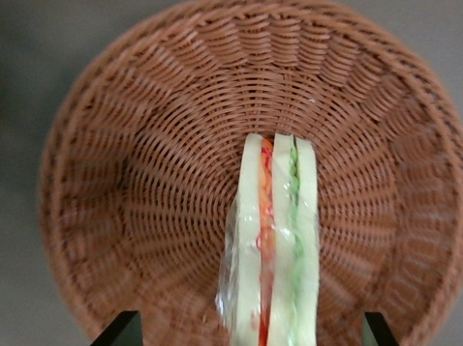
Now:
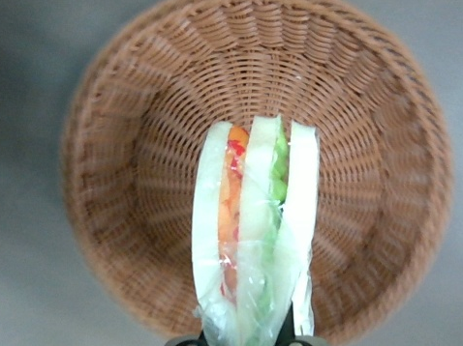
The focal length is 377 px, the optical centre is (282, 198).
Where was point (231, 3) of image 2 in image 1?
[246, 15]
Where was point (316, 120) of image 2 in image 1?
[328, 147]
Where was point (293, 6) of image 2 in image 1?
[313, 22]
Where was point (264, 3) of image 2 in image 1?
[282, 17]
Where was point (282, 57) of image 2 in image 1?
[295, 78]
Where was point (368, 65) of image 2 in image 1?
[391, 91]
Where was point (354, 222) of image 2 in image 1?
[363, 260]
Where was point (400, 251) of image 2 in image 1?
[416, 294]
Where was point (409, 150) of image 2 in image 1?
[430, 185]
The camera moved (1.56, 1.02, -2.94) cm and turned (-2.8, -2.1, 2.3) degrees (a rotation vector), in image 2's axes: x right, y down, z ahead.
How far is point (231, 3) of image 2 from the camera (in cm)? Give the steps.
Same point in image 1: (246, 15)
Lens distortion: small
Without the rotation = (246, 15) rotated by (2.8, 2.1, -2.3) degrees = (251, -6)
Parallax in x = 251 - 231 = 20 px
Pixels from centre = 251 - 282 = -31 px
Depth = (focal length * move right - pixels from centre * move ahead) / parallax = (377 * 1.56 - (-31) * (-2.94)) / 20 = (588.12 - 91.14) / 20 = 496.98 / 20 = 24.8 cm
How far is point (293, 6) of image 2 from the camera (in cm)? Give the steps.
Same point in image 1: (313, 22)
Lens distortion: small
Without the rotation = (313, 22) rotated by (2.8, 2.1, -2.3) degrees = (320, -3)
Parallax in x = 320 - 293 = 27 px
Pixels from centre = 320 - 282 = 38 px
Depth = (focal length * move right - pixels from centre * move ahead) / parallax = (377 * 1.56 - 38 * (-2.94)) / 27 = (588.12 - (-111.72)) / 27 = 699.84 / 27 = 25.9 cm
